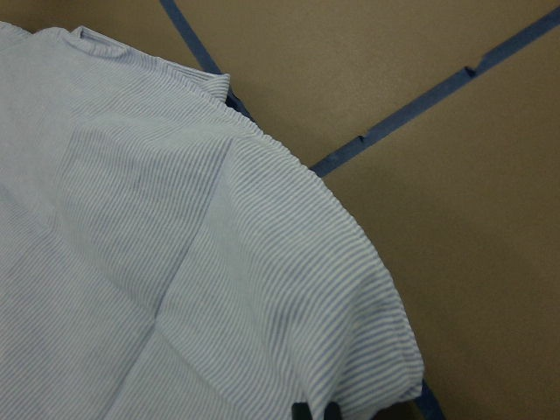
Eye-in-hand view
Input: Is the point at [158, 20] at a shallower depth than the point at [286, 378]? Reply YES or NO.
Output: NO
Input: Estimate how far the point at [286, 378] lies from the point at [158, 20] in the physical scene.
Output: about 288 mm
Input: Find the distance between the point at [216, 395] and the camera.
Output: about 190 mm
